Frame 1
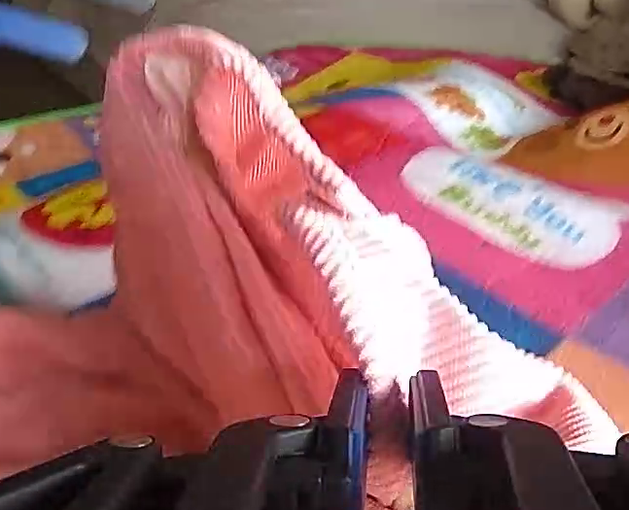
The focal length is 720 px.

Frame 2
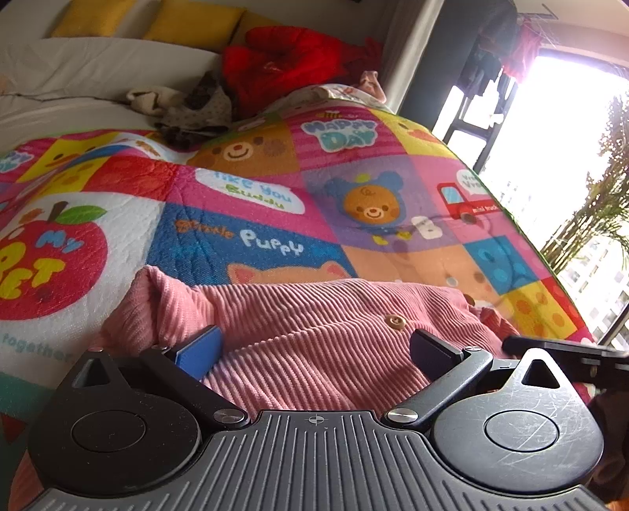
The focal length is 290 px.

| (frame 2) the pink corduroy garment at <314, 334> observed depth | 0.140 m. |
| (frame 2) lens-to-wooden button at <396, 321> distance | 0.160 m. |
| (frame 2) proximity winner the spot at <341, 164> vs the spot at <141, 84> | The spot at <341, 164>. |
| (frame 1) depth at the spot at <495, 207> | 0.449 m. |
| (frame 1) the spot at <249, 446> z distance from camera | 0.089 m. |
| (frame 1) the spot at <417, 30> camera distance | 1.018 m. |
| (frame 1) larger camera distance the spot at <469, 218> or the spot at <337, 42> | The spot at <337, 42>. |
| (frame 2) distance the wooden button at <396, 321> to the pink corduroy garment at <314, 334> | 0.050 m. |
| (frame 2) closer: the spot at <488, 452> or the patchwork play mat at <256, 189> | The spot at <488, 452>. |
